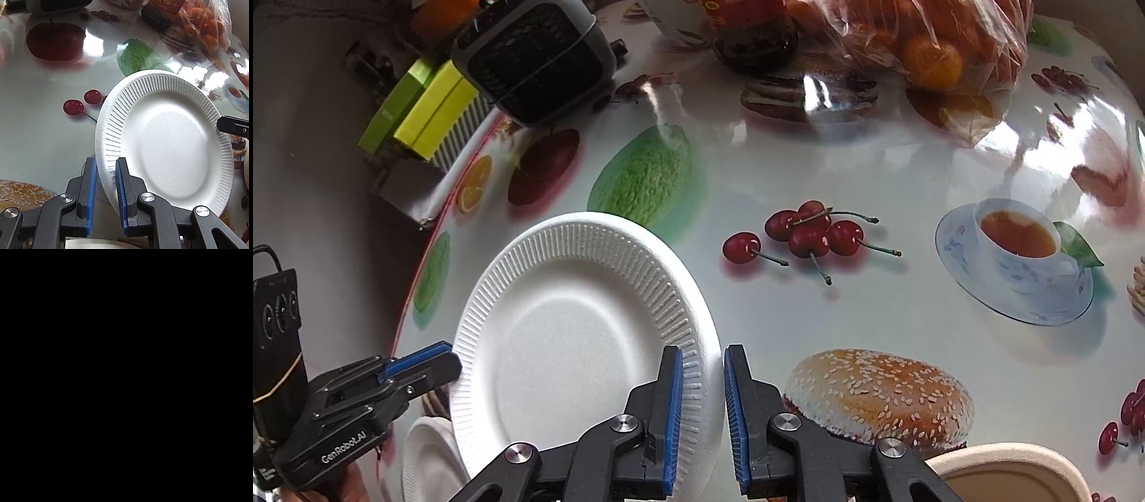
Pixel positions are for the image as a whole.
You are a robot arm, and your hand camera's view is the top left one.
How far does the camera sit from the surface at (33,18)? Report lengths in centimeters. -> The surface at (33,18) has a depth from the camera of 20.3 centimeters.
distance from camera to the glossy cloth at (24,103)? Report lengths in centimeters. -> The glossy cloth at (24,103) sits 15.6 centimeters from the camera.
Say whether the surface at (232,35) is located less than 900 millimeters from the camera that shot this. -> Yes
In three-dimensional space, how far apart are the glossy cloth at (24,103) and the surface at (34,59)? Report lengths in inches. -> Straight-line distance, the glossy cloth at (24,103) to the surface at (34,59): 2.3 inches.
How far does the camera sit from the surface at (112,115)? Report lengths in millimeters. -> Along the camera's viewing axis, the surface at (112,115) is 139 millimeters out.
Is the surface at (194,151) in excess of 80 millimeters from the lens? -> Yes
